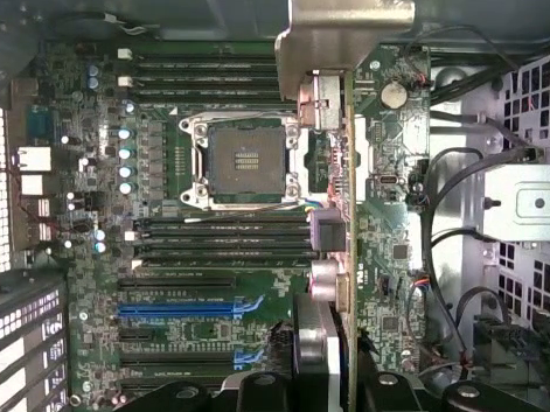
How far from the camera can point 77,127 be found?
0.359m

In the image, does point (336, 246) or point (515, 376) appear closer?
point (336, 246)

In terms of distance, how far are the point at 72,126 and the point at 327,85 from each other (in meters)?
0.292

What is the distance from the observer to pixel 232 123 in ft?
1.167

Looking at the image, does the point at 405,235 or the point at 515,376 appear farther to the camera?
the point at 405,235

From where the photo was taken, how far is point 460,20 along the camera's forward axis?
0.292 m

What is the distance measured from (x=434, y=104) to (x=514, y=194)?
4.46 inches

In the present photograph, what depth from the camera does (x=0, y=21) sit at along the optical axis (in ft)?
0.884

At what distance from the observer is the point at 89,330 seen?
0.370m

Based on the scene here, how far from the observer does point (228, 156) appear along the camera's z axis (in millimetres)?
356

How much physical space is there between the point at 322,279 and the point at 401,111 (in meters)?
0.250

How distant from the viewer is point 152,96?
1.164 ft

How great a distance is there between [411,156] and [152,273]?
0.222 metres

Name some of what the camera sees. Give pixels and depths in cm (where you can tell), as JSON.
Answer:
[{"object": "gpu", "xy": [336, 214]}, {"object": "empty CPU socket", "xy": [248, 162], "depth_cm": 35.6}]

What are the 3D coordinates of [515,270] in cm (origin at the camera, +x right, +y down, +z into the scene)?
(18.6, 5.0, 34.4)

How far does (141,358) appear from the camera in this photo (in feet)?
1.214

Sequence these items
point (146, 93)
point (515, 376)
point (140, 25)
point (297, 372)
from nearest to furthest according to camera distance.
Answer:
1. point (297, 372)
2. point (515, 376)
3. point (140, 25)
4. point (146, 93)

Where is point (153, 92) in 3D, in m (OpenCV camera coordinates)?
(-0.092, -0.086, 0.354)
